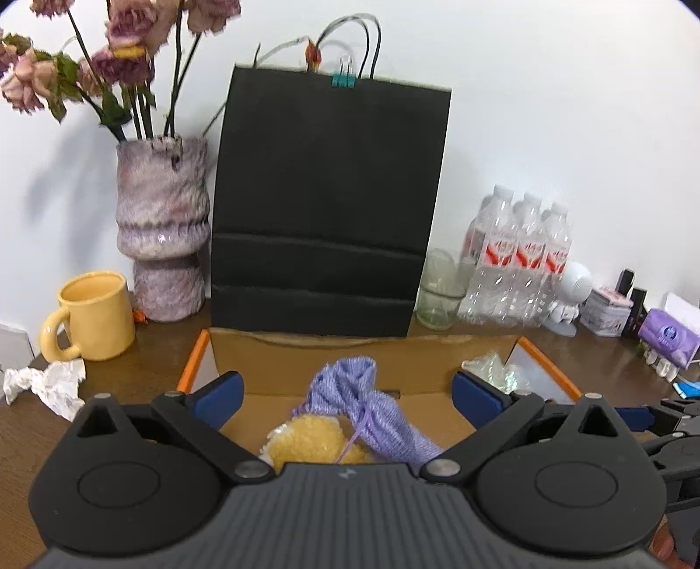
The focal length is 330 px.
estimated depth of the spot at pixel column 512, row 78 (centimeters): 40
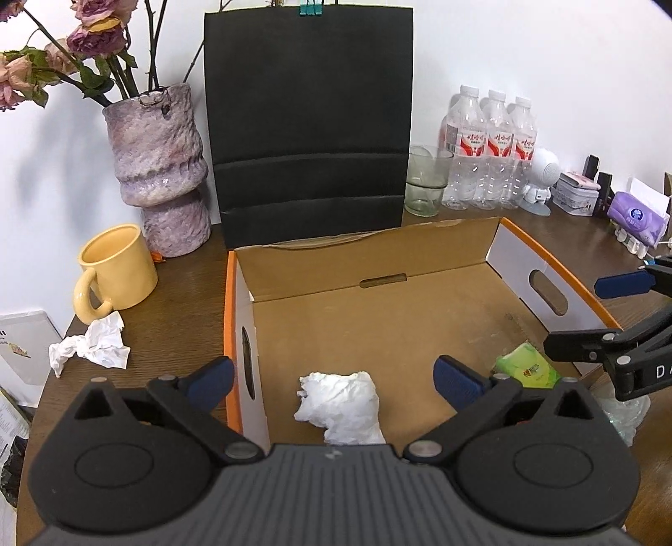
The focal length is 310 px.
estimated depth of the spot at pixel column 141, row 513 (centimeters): 3
